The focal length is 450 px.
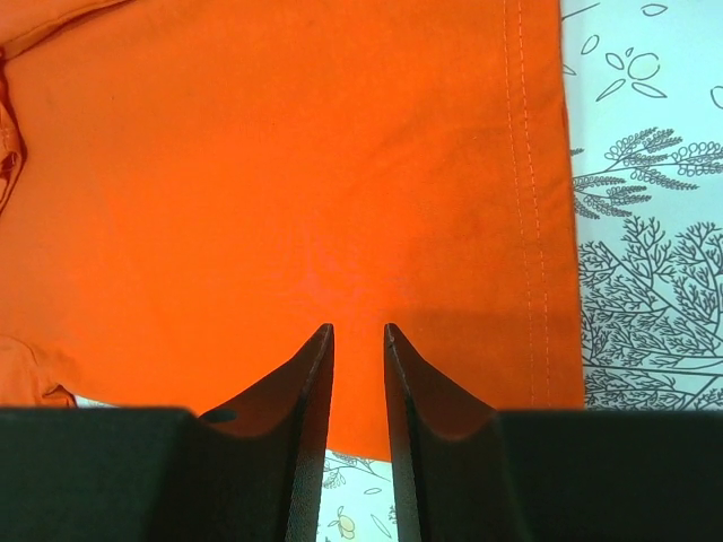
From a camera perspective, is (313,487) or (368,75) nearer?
(313,487)

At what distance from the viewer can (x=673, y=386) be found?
14.6cm

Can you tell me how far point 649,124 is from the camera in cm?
13.7

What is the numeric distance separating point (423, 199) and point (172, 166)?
150 mm

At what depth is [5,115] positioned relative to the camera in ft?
1.062

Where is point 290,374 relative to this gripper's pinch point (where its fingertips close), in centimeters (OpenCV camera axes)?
(-1.4, 0.3, -5.1)

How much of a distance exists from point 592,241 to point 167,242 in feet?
0.725

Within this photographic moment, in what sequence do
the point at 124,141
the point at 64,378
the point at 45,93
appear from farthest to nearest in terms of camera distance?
the point at 64,378 → the point at 45,93 → the point at 124,141

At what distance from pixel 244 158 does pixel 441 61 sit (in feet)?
0.349

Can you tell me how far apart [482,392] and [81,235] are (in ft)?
0.928

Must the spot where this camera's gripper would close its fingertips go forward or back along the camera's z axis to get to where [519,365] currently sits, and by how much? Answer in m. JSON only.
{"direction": "forward", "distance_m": 0.022}

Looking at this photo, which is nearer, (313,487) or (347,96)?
(313,487)

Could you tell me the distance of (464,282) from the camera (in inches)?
6.95

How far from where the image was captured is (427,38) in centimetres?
16.6

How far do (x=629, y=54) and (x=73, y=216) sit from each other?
331 mm

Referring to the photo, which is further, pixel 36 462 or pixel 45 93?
pixel 45 93

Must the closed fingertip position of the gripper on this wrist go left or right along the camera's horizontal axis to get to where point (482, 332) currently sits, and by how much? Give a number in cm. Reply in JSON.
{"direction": "right", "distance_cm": 4.9}

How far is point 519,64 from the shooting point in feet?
0.499

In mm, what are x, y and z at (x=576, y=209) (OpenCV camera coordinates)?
(74, -23, 152)

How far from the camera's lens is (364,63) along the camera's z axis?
0.180 m

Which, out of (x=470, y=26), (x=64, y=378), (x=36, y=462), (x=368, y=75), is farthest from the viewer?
(x=64, y=378)

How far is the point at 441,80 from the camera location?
16.6 centimetres

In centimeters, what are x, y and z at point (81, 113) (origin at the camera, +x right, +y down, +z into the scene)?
(-18.1, -10.5, 28.3)

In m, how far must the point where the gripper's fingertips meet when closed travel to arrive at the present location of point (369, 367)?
0.062

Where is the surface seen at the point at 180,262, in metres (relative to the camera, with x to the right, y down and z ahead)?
(-0.106, -0.008, 0.257)

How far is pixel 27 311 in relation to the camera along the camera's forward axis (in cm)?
37.1

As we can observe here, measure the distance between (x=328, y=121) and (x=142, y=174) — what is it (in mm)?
133
